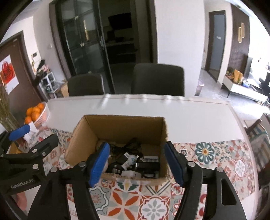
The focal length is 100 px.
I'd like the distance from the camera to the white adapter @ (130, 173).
10 inches or so.

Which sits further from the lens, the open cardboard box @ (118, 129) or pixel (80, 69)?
Pixel (80, 69).

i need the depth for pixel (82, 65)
It's 56 inches away.

